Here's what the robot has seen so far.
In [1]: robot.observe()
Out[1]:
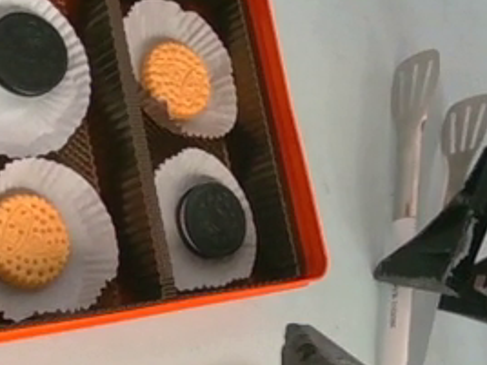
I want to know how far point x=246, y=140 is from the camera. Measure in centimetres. 50.0 cm.
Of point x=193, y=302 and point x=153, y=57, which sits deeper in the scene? Point x=153, y=57.
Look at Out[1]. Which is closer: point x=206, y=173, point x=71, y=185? Point x=71, y=185.
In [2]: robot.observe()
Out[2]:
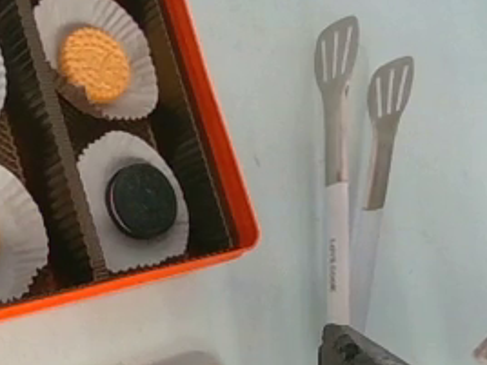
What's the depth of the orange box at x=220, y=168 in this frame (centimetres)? 48.1 cm.
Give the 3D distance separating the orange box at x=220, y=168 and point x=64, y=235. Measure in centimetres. 11.3 cm.
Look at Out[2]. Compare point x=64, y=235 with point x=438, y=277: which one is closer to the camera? Point x=64, y=235.
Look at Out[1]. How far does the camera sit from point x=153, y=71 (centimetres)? 47.4 cm.
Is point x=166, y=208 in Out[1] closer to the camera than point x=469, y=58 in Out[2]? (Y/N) Y.
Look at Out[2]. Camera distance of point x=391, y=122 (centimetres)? 68.8 cm.
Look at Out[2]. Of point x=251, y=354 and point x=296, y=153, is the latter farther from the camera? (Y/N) Y.
